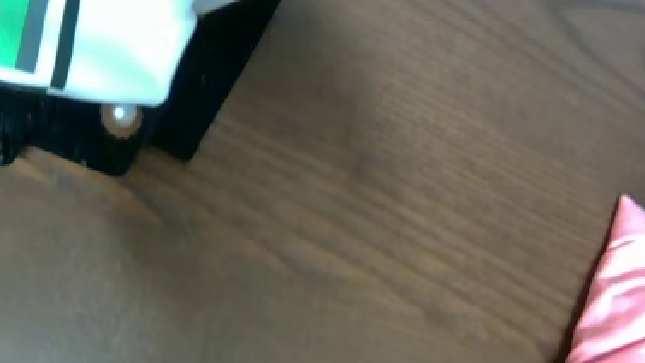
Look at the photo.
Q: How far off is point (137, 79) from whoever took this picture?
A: Approximately 23.4 cm.
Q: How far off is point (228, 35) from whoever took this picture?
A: Approximately 32.5 cm.
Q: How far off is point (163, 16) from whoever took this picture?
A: Approximately 23.4 cm.
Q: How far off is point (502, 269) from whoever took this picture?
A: Approximately 35.8 cm.
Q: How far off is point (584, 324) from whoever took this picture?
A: Approximately 36.7 cm.
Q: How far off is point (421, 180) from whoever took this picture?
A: Approximately 35.3 cm.
